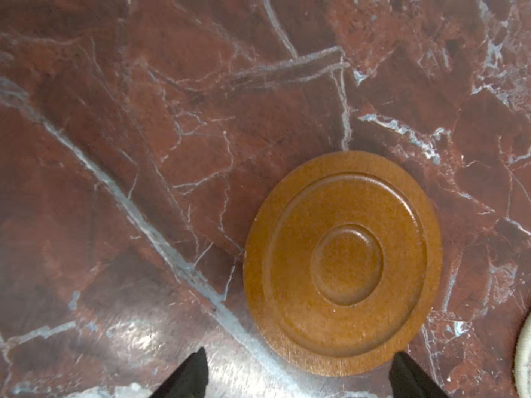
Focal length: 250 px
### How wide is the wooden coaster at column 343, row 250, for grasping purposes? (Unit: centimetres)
10.9 centimetres

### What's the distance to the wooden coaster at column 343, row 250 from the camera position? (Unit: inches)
5.2 inches

